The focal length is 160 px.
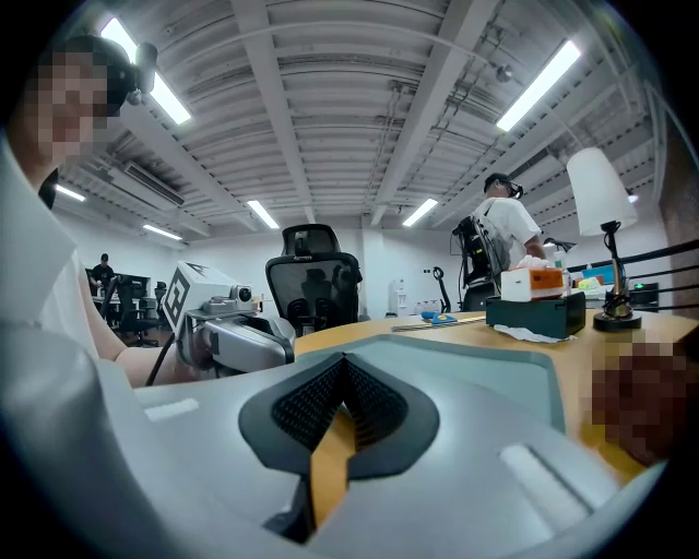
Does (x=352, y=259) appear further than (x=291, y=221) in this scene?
No

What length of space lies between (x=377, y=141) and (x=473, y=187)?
2337mm

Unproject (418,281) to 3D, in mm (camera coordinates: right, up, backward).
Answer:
(2050, -206, -4414)

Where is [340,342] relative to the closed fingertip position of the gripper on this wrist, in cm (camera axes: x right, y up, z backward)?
(-0.7, -11.9, -28.9)

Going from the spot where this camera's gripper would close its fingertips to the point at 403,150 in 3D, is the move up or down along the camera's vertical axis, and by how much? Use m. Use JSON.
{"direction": "up", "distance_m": 1.752}

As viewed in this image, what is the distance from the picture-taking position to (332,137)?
6.366ft

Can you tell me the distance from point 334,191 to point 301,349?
11.728ft

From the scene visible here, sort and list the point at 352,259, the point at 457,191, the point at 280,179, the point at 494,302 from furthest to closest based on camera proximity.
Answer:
the point at 457,191 → the point at 280,179 → the point at 352,259 → the point at 494,302

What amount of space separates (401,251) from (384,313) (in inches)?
70.42

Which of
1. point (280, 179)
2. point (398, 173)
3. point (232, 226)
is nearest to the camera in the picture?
point (398, 173)

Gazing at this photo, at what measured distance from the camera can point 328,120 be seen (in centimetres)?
165.7

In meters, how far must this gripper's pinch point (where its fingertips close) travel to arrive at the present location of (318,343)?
0.315

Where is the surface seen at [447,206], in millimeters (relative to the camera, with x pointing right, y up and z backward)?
(2629, 1738, -3724)

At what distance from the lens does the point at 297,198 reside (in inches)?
134.04

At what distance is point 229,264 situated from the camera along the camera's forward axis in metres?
3.908

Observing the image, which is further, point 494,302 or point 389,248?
point 389,248

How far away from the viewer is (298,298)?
0.907 meters

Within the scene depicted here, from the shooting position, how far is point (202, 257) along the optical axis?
3.815 m

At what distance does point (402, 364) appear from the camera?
9.73 inches

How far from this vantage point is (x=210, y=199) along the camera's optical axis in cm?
282.4

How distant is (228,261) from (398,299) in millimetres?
4613

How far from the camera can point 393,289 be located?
4.256m

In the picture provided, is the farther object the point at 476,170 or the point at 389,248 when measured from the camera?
the point at 389,248

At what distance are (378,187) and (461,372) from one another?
3.655m

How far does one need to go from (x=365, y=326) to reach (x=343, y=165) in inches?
112.91

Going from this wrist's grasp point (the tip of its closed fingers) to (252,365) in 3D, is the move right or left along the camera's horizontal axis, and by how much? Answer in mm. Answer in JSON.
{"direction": "left", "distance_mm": 66}

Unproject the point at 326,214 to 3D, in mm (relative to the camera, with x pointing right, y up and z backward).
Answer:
(-549, 1637, -4390)
